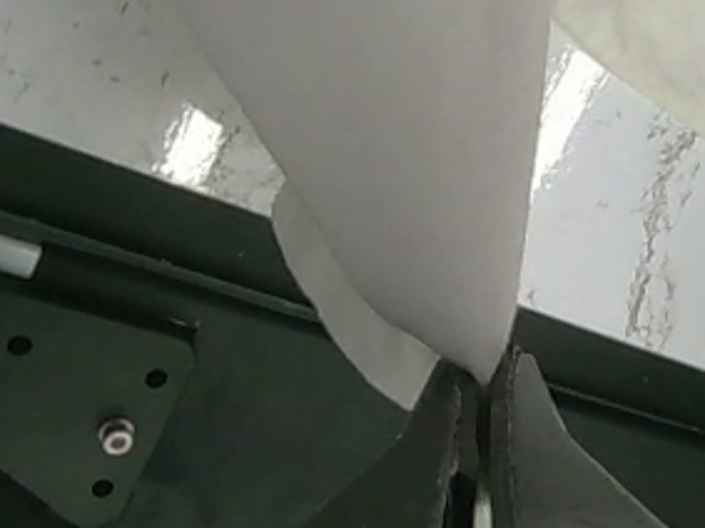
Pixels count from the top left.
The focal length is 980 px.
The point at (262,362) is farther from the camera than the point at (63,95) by 5.4 centimeters.
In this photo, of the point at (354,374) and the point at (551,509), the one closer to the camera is the point at (551,509).
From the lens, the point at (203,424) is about 32.6 centimeters away.
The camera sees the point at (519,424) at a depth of 11.0 centimeters.
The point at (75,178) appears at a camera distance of 28.4 centimeters.
